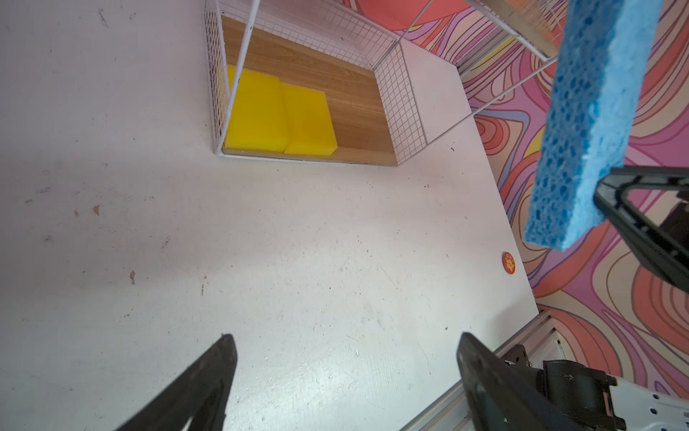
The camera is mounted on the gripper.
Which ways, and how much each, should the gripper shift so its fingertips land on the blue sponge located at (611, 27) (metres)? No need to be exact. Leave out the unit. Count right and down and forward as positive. (0.11, -0.11, 0.05)
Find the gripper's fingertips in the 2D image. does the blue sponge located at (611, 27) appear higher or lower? higher
